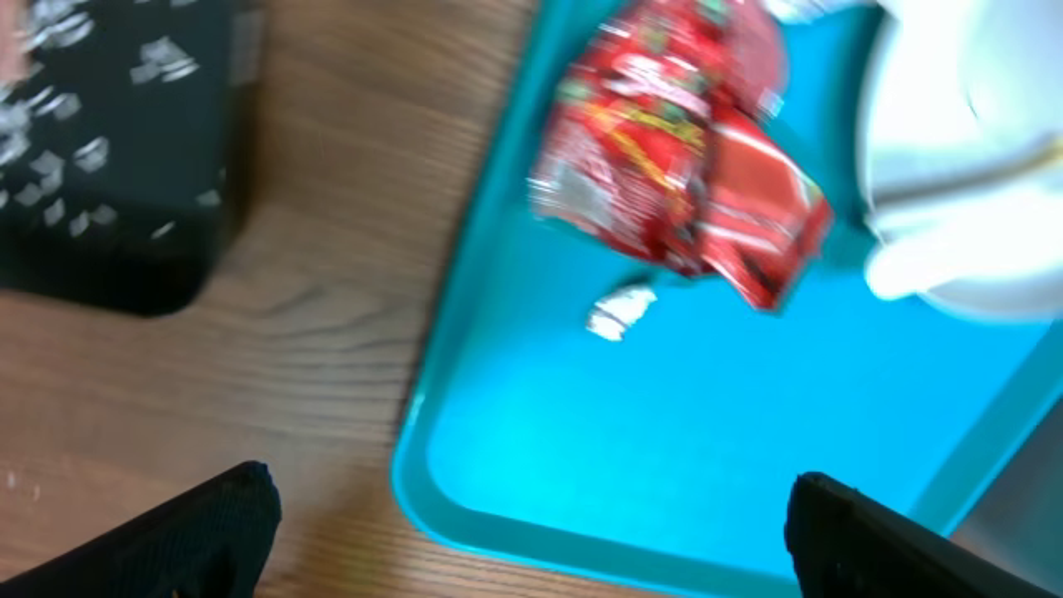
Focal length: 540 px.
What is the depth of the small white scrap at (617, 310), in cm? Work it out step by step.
Real span ≈ 2.9 cm
Edges: (597, 335), (640, 285)
Apparent span = √((640 - 597)² + (335 - 285)²) = 66 px
Depth = focal length · real span / apparent span = 540 · 2.9 / 66 = 23.7 cm
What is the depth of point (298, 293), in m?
0.228
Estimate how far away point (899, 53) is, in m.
0.201
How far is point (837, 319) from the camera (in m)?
0.254
